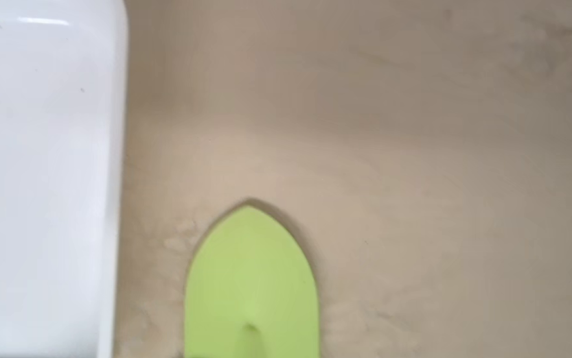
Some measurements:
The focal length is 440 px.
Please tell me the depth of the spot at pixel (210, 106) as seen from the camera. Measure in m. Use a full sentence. The spot at pixel (210, 106) has a depth from the camera of 0.267 meters.
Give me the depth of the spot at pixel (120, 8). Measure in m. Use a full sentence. The distance between the lens and the spot at pixel (120, 8) is 0.199 meters.
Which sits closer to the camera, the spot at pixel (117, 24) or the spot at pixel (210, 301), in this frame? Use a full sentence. In the comparison between the spot at pixel (117, 24) and the spot at pixel (210, 301), the closer to the camera is the spot at pixel (117, 24).
